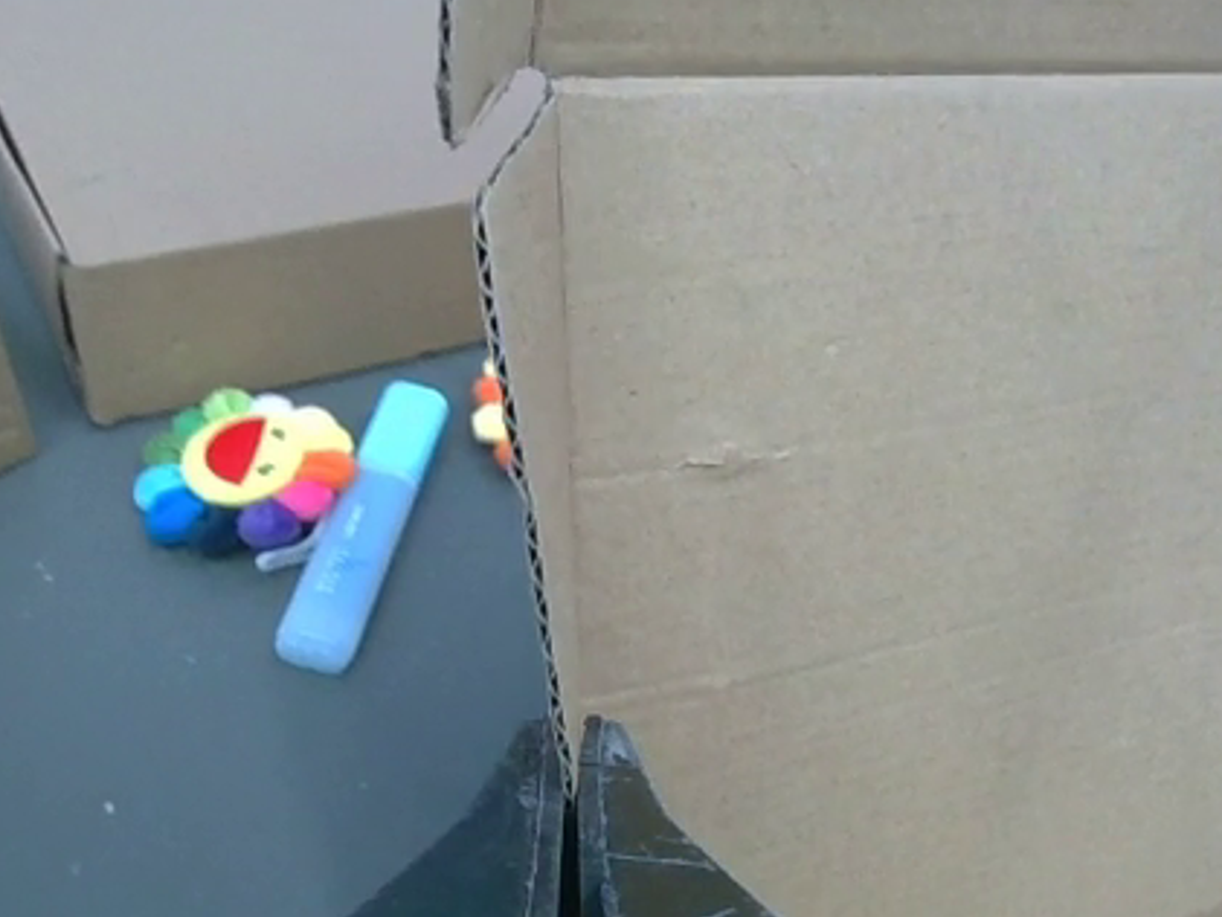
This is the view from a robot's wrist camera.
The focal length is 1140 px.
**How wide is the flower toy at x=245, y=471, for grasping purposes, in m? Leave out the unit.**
0.066

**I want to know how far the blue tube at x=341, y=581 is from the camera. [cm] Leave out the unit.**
34.5

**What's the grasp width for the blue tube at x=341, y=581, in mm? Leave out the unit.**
22

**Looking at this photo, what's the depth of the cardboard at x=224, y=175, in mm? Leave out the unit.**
386

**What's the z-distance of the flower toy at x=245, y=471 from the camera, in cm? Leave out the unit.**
36.1

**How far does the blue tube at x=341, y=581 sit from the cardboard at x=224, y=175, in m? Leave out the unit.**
0.153

